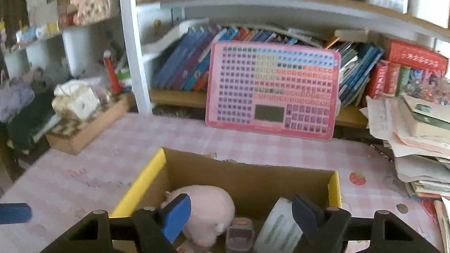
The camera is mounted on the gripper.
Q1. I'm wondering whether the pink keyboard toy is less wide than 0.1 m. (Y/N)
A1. N

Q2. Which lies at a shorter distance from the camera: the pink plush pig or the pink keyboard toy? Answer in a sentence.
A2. Of the pink plush pig and the pink keyboard toy, the camera is closer to the pink plush pig.

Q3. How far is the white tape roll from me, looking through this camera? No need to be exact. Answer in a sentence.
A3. Looking through the camera, the white tape roll is about 0.25 m away.

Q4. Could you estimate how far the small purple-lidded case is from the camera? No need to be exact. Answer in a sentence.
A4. Measured from the camera, the small purple-lidded case is 0.28 m away.

